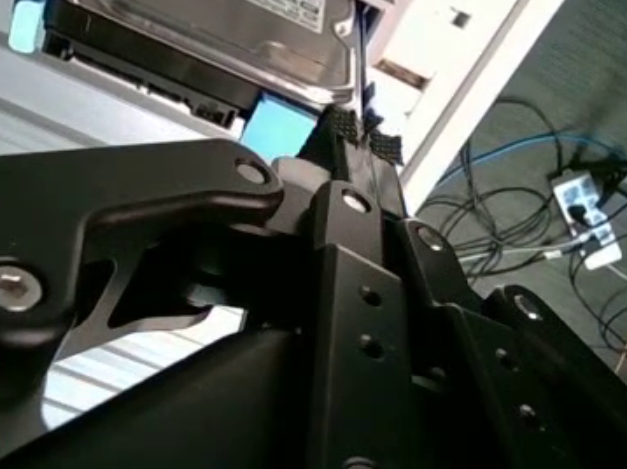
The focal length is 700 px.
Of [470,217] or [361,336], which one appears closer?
[361,336]

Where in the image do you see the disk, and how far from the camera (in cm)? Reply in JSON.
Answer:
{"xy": [147, 28], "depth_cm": 20.1}

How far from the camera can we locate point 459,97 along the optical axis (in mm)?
375

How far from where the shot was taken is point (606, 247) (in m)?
1.40

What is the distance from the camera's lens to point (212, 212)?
4.07 inches

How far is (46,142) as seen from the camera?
1.318 ft

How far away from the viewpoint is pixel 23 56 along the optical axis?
0.37 meters

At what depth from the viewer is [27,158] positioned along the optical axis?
3.53 inches

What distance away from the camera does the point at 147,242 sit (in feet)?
0.32

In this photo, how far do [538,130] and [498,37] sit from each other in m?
1.00

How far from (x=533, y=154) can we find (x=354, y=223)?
1286mm

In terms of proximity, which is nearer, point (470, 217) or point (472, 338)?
point (472, 338)

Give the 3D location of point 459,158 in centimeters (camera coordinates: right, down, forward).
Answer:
(28.3, -14.9, 134.1)

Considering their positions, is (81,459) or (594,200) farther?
(594,200)

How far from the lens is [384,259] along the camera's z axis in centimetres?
12.1

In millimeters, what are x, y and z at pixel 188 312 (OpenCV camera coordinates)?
(-19, 12, 108)

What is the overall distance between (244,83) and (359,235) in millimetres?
107
